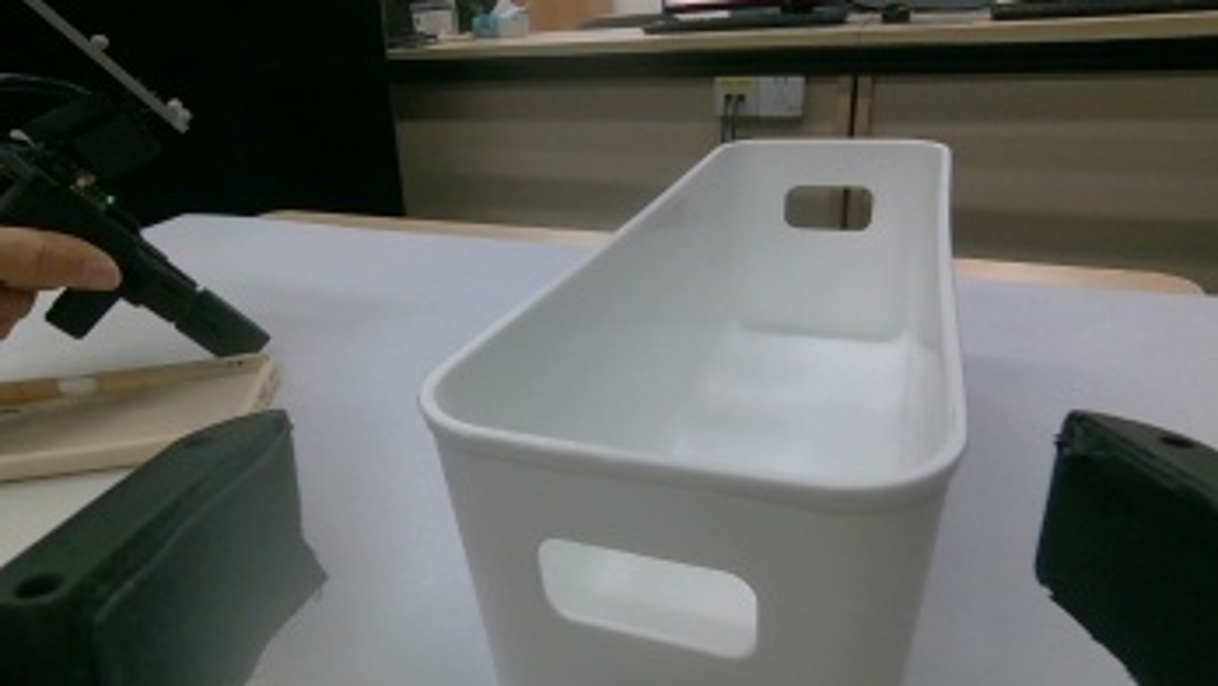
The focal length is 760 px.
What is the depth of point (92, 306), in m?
0.343
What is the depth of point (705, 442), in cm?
30.2
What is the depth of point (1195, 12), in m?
1.235
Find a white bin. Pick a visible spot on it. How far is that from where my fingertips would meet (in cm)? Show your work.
Where the fingertips would meet: pixel (657, 427), depth ≈ 11.2 cm
White bin: pixel (698, 418), depth ≈ 31.6 cm
Ahead = object depth - fingertip depth = 31.6 - 11.2 = 20.4 cm
Right of the fingertips ≈ 3.3 cm
Down from the fingertips ≈ 0.8 cm
Straight-line distance = √(ahead² + right² + down²) = √(20.4² + 3.3² + 0.8²) = 20.7 cm
